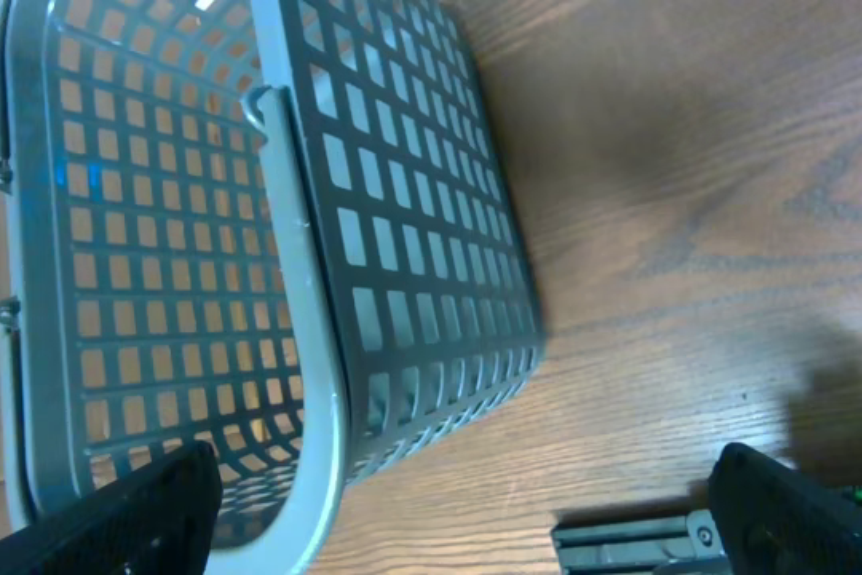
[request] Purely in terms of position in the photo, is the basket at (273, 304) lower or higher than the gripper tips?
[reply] The basket at (273, 304) is higher in the photo.
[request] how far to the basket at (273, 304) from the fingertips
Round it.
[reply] The distance separating the basket at (273, 304) from the fingertips is 37 centimetres.
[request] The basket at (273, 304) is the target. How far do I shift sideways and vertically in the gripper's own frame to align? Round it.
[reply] The sideways and vertical offset from the gripper's axis to the basket at (273, 304) is 16 centimetres left and 13 centimetres down.
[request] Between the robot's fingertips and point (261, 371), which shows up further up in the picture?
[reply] Point (261, 371) is further up in the picture.
